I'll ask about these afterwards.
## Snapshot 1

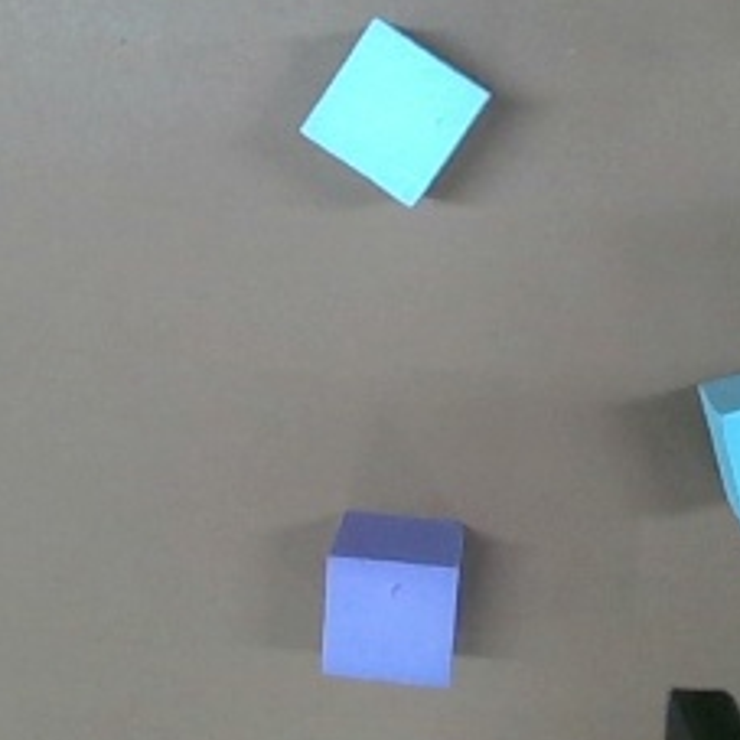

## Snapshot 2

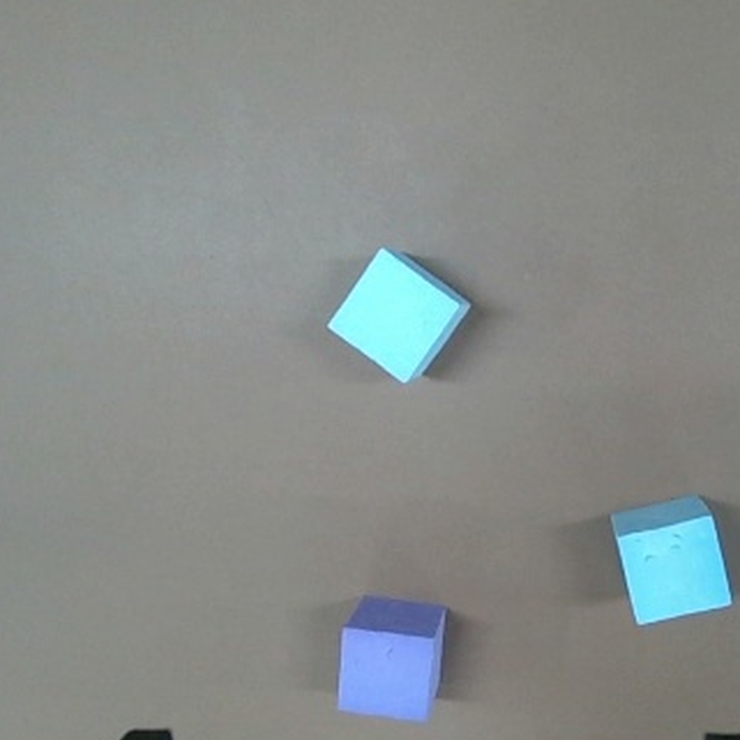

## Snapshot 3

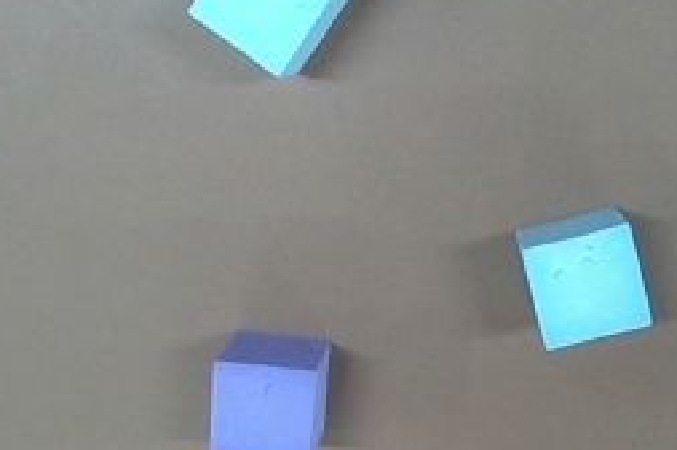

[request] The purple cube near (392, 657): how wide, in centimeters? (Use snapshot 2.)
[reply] Approx. 6.7 centimetres
